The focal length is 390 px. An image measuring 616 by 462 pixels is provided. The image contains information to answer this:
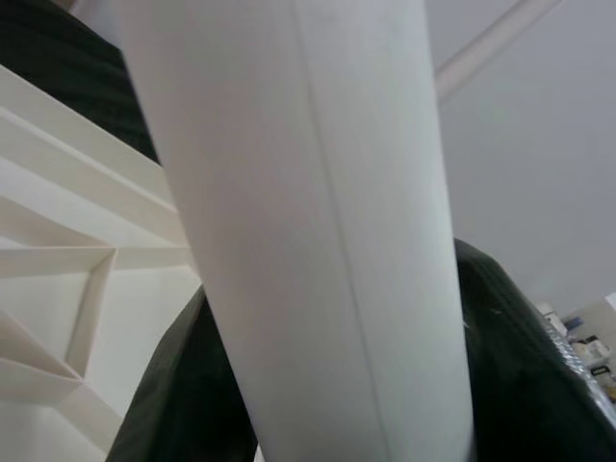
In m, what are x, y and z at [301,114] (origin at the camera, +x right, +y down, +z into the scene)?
(-0.002, -0.016, 0.054)

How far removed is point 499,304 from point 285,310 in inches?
1.36

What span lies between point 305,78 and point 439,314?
0.125 ft

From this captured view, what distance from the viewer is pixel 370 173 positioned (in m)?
0.057

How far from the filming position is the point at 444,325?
0.181 feet

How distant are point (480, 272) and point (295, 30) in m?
0.049

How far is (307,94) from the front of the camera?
54 millimetres

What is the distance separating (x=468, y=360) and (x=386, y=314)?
0.061 ft

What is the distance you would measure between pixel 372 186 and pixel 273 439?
0.137 feet

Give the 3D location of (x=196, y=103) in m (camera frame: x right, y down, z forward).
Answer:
(-0.017, -0.018, 0.055)

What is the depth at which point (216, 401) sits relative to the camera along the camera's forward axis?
58 mm

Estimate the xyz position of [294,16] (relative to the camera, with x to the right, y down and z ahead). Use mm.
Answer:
(-2, -28, 50)

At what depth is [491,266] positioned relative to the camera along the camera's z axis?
0.224ft

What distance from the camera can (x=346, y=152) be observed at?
0.184 feet

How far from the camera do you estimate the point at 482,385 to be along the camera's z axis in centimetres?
5.9

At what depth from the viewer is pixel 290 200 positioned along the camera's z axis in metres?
0.057

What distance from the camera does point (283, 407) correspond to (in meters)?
0.057
